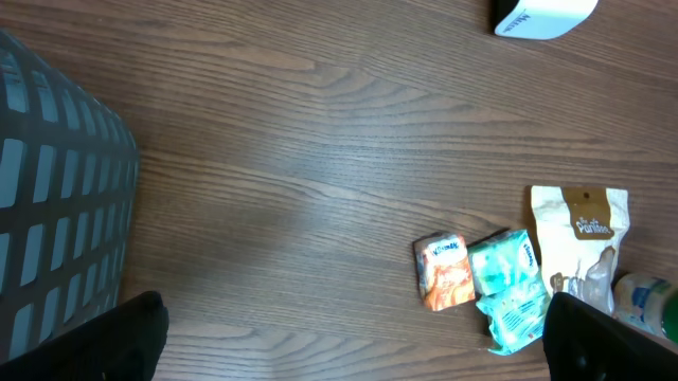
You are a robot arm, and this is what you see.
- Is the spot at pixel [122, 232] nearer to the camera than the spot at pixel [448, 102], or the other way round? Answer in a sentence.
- Between the spot at pixel [448, 102] and the spot at pixel [122, 232], the one that comes first in depth is the spot at pixel [122, 232].
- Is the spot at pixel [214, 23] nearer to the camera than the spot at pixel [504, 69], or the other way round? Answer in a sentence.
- Between the spot at pixel [504, 69] and the spot at pixel [214, 23], the one that comes first in depth is the spot at pixel [214, 23].
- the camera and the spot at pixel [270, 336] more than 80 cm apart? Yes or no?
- no
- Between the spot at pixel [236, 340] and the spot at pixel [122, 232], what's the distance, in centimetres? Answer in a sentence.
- Measured point to point, the spot at pixel [236, 340] and the spot at pixel [122, 232] are 15.6 cm apart.
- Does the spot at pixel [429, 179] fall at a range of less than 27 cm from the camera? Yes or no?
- no
